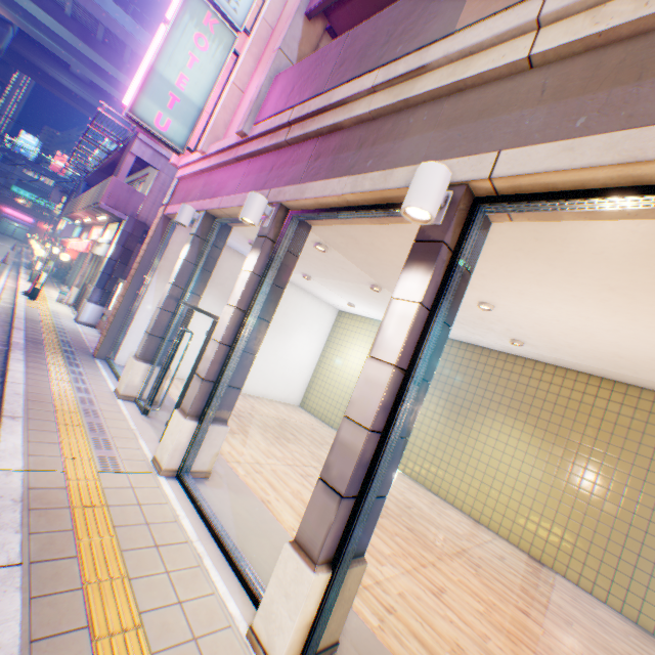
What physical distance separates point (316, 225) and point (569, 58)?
3.73m

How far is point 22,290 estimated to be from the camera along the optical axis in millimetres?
13836

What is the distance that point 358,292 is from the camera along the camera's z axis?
9.30m

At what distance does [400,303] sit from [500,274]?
8.41 feet

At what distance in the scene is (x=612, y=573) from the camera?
257 inches

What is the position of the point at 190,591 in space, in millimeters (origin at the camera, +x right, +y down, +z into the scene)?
(-1225, 2362, 2936)

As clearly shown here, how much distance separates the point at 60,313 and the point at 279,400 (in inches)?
350

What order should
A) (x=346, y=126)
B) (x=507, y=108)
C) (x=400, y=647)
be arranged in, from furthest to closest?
(x=346, y=126), (x=400, y=647), (x=507, y=108)

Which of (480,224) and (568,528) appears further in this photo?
(568,528)

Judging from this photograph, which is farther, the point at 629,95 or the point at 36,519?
the point at 36,519

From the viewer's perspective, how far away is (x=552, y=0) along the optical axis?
8.52ft

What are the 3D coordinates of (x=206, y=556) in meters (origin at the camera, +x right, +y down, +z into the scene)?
(-1.26, 2.39, 3.42)

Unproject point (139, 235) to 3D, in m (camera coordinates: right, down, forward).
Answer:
(-7.26, -3.54, 12.66)

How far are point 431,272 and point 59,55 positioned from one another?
192 ft

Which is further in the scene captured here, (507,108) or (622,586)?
(622,586)

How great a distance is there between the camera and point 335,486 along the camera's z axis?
270 centimetres

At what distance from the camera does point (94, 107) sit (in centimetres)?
5453

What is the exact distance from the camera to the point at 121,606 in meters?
2.54

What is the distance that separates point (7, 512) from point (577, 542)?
9615mm

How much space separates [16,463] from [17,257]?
122 ft

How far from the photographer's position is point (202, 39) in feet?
25.8

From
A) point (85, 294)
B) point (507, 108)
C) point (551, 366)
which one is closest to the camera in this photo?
point (507, 108)

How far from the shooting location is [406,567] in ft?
15.8
